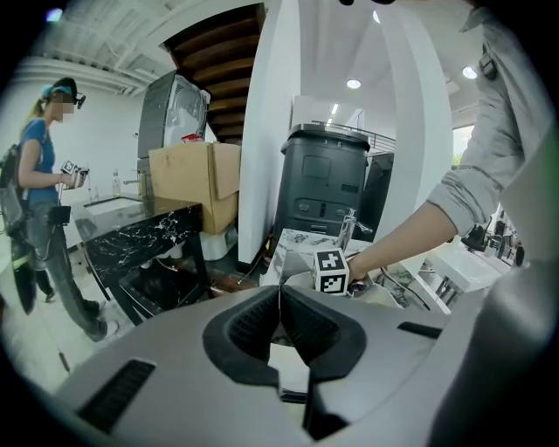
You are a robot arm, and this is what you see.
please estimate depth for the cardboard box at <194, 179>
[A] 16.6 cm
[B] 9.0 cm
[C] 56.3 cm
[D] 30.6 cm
C
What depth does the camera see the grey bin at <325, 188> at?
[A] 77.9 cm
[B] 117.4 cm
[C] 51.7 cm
A
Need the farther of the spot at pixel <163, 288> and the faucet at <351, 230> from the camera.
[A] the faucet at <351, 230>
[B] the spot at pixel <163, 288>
B
